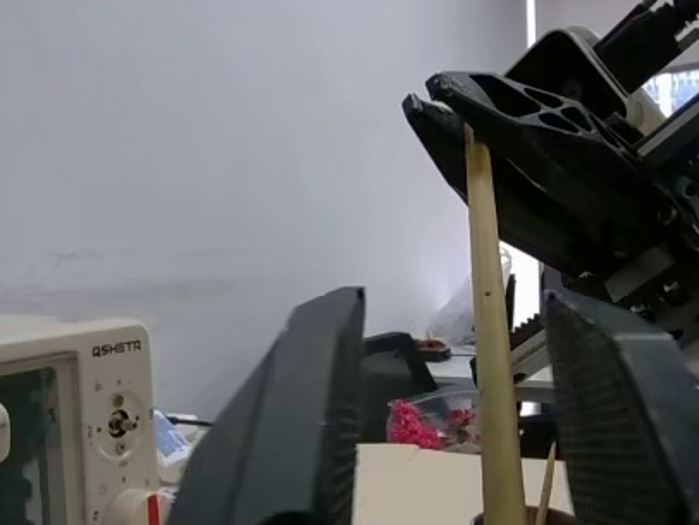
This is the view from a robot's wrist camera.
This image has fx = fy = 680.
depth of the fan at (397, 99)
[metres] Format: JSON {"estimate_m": null}
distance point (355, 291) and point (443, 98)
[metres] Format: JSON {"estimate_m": 0.067}
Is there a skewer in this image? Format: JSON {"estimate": true}
